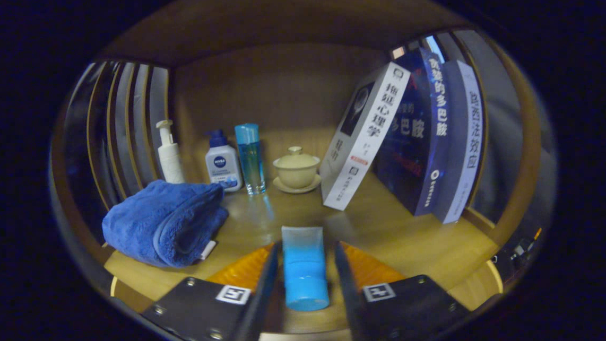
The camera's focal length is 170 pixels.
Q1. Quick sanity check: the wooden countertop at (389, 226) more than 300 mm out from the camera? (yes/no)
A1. no

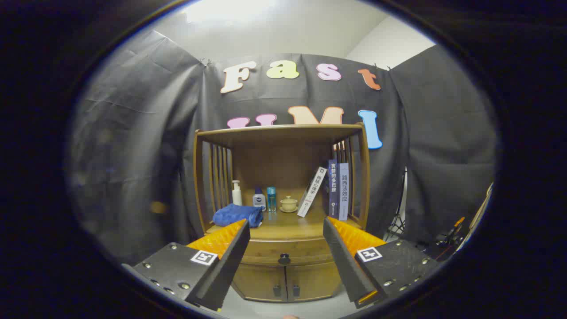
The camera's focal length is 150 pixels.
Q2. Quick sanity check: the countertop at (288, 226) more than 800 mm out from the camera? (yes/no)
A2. no

